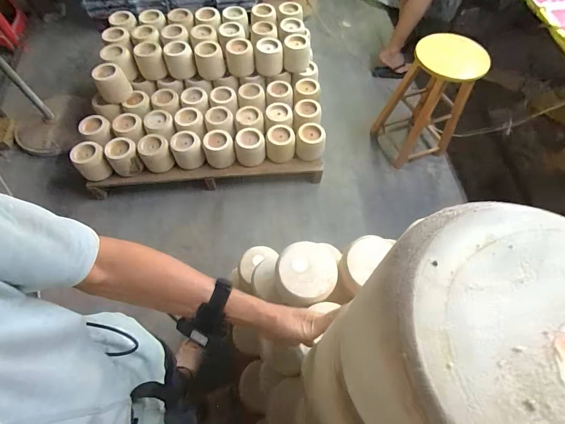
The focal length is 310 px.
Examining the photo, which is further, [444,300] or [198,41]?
[198,41]

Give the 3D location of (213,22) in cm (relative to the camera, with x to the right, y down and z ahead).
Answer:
(-37.5, -102.7, 166.0)

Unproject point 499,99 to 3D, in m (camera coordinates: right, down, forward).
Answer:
(1.442, -0.746, 2.034)

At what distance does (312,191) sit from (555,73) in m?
1.570

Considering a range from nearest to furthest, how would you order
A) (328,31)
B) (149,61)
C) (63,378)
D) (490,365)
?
(490,365) < (63,378) < (149,61) < (328,31)

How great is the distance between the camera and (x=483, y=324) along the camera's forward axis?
124 mm

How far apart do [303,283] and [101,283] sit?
0.411 metres

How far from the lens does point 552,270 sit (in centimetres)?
13.6

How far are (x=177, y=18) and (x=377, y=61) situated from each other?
1.231 metres

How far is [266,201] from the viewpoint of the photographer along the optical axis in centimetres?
159.0

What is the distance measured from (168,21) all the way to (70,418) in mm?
1851

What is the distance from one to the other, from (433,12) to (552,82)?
98.9 cm

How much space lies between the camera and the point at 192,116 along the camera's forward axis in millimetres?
1468

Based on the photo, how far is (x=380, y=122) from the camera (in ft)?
5.219

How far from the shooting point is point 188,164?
1.445m

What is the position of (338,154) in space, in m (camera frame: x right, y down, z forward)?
(0.295, -0.304, 1.622)

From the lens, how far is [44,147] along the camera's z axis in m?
1.671

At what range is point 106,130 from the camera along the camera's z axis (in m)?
1.442

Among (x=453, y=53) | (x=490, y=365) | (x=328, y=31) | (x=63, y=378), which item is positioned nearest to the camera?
(x=490, y=365)

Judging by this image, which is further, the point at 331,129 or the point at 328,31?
the point at 328,31

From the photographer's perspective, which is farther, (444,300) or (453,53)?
(453,53)

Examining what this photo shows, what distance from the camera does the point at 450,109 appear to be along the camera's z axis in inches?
55.66
